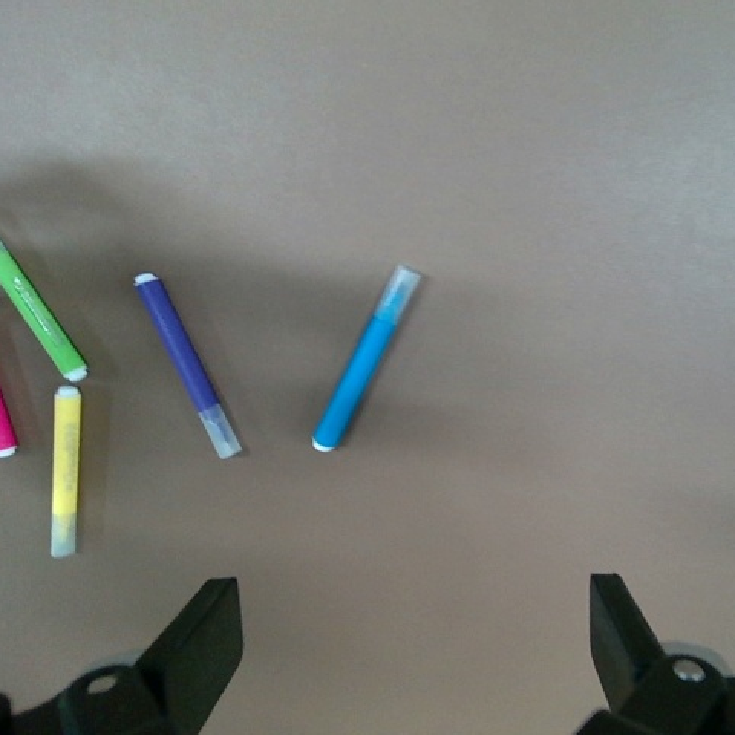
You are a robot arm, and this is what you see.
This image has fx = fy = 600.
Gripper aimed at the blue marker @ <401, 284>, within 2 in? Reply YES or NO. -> NO
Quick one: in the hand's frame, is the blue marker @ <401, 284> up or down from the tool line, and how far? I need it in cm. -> The gripper should go 8.8 cm up.
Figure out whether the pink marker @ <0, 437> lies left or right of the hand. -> It's left for the pink marker @ <0, 437>.
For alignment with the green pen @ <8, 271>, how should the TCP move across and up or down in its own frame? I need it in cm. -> It's 28.9 cm to the left and 9.8 cm up in the gripper's frame.
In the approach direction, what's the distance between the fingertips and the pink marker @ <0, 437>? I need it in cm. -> Close to 26.4 cm.
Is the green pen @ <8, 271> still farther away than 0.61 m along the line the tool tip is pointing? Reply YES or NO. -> NO
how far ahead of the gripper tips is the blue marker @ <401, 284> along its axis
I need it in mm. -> 213 mm ahead.
